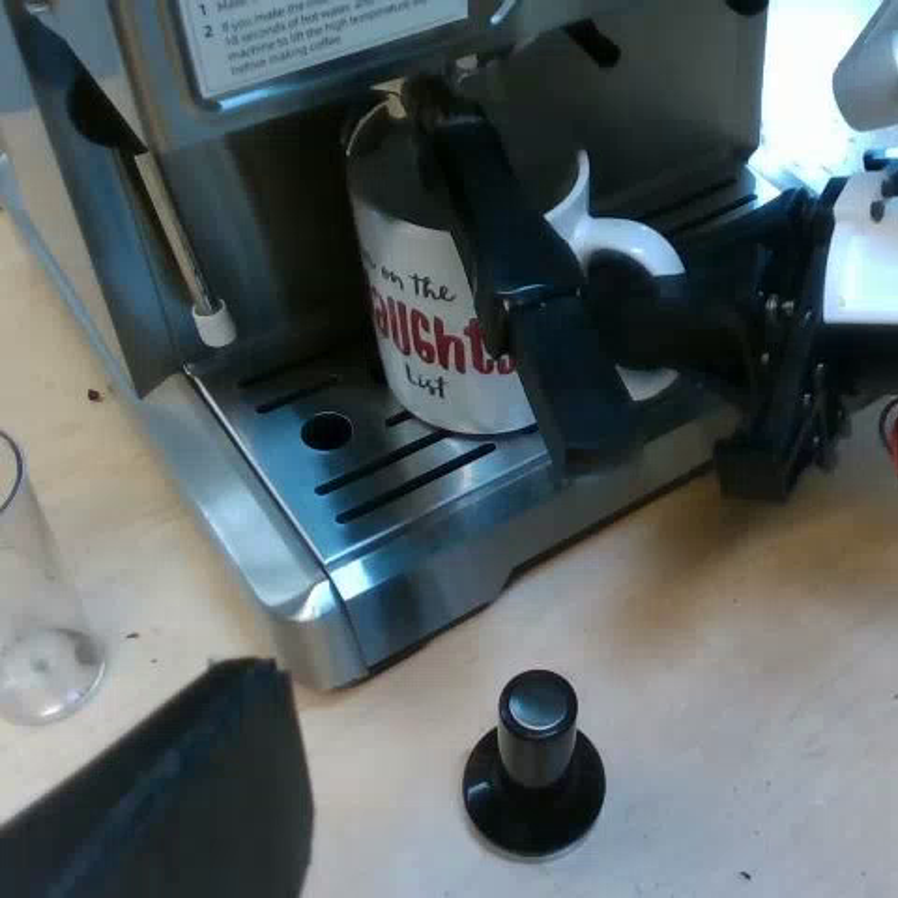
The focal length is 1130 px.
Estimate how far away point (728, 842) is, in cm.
39.6
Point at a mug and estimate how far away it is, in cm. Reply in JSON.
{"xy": [463, 391], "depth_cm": 40.6}
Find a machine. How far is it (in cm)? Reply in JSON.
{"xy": [173, 130], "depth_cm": 25.3}
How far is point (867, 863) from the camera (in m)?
0.395
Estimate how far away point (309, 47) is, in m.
0.258
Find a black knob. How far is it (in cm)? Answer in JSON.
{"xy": [534, 784], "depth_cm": 37.5}
